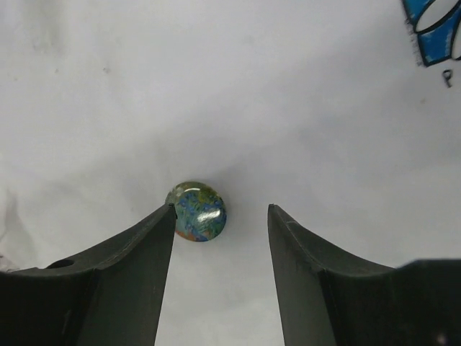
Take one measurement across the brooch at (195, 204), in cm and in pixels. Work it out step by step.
Real span ≈ 4.3 cm
Edge pixels: (187, 181), (208, 240)
Span in pixels = √((208 - 187)² + (240 - 181)²) = 63 px
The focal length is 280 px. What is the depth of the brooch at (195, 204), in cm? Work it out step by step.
Distance from the camera = focal length · real span / span in pixels = 280 · 4.3 / 63 = 19.1 cm
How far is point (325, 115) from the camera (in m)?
0.172
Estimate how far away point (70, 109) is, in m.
0.184
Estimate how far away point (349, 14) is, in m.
0.158
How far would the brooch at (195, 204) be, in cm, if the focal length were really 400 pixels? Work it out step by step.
Distance from the camera = focal length · real span / span in pixels = 400 · 4.3 / 63 = 27.3 cm
